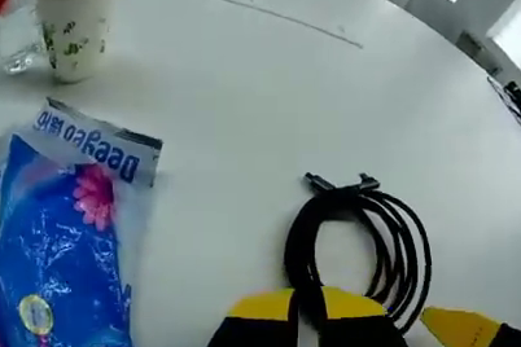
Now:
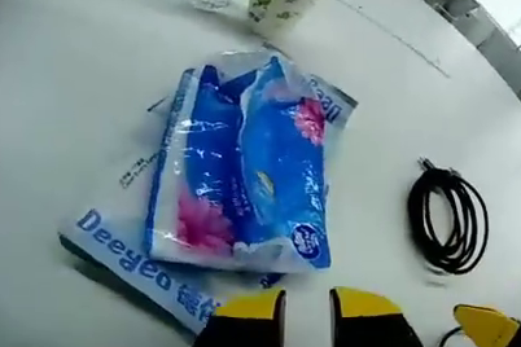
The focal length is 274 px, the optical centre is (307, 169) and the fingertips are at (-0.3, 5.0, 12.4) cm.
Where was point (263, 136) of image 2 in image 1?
[26, 244]
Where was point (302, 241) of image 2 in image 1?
out of view
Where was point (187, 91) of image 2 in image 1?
out of view
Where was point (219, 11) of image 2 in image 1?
[28, 67]
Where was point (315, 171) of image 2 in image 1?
[107, 266]
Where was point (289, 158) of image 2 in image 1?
[68, 259]
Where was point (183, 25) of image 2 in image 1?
out of view
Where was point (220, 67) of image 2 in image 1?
out of view
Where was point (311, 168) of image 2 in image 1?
[103, 263]
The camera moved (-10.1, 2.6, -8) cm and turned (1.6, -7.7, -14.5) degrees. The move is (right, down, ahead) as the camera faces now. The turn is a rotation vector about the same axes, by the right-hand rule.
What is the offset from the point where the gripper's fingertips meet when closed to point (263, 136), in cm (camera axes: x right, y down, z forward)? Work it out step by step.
Same point in image 1: (26, 244)
Lens distortion: too large to triangulate
Estimated depth: about 17.0 cm
Right of the camera = (x - centre x) * depth / focal length = (263 - 307) * 17.0 / 274 = -2.7 cm
Down from the camera = (y - centre y) * depth / focal length = (136 - 169) * 17.0 / 274 = -2.0 cm
From the fingertips = (right, down, depth) - fingertips = (-2.7, -2.0, 17.0) - (-0.3, 5.0, 12.4) = (-2.4, -7.0, 4.6) cm
Between the fingers? no
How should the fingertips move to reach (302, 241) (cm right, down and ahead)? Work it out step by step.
Same point in image 1: out of view, so can't triangulate
Estimated depth: about 15.9 cm
Right of the camera = (x - centre x) * depth / focal length = (302 - 307) * 15.9 / 274 = -0.3 cm
Down from the camera = (y - centre y) * depth / focal length = (241 - 169) * 15.9 / 274 = 4.2 cm
From the fingertips = (right, down, depth) - fingertips = (-0.3, 4.2, 15.9) - (-0.3, 5.0, 12.4) = (0.0, -0.8, 3.5) cm
Between the fingers? no
